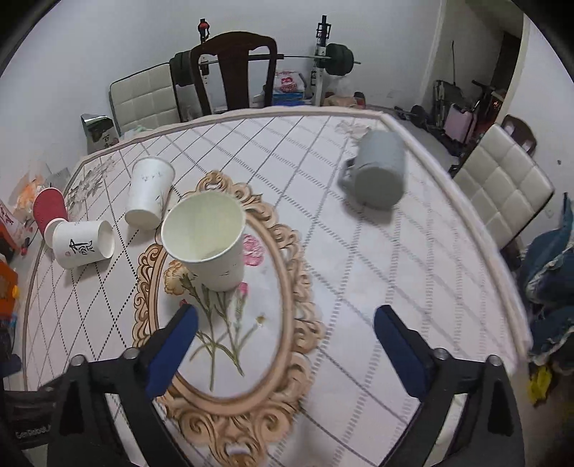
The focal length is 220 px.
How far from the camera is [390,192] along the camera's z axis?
0.270m

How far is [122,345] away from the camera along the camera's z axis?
185 millimetres

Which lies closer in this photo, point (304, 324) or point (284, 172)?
point (304, 324)

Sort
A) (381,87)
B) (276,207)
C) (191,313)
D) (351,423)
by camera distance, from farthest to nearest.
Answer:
(381,87) > (276,207) > (351,423) > (191,313)

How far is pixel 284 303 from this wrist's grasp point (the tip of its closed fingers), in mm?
100

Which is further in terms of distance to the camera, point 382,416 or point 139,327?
point 139,327

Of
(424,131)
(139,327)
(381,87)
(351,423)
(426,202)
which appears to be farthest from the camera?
(424,131)

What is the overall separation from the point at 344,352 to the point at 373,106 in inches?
110.73

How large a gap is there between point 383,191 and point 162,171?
12.12 inches

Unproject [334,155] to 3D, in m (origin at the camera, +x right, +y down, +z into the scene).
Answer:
(0.090, -0.161, 0.375)

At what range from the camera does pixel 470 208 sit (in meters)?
0.324

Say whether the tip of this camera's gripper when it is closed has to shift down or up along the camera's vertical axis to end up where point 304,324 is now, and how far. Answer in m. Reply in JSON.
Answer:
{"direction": "down", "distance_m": 0.046}

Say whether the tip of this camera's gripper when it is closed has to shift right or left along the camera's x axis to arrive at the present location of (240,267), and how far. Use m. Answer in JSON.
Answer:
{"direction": "left", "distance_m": 0.045}

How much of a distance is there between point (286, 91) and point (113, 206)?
1791 millimetres

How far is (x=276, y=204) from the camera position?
0.301 m

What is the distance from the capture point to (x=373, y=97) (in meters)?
2.068

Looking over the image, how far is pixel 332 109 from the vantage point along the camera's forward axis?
49.2cm

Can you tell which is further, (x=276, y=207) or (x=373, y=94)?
(x=373, y=94)

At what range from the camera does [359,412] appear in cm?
16.2

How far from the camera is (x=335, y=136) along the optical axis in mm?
415

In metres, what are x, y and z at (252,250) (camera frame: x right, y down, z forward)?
(-0.039, 0.008, 0.261)

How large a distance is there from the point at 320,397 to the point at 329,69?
2132 mm

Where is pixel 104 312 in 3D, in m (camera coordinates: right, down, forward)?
(-0.231, 0.088, 0.202)

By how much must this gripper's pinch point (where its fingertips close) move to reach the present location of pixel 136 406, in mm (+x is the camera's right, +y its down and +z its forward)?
(-47, 14, -87)

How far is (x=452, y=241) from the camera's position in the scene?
11.02 inches

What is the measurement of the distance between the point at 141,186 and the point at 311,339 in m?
0.278

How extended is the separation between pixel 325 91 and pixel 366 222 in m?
2.029
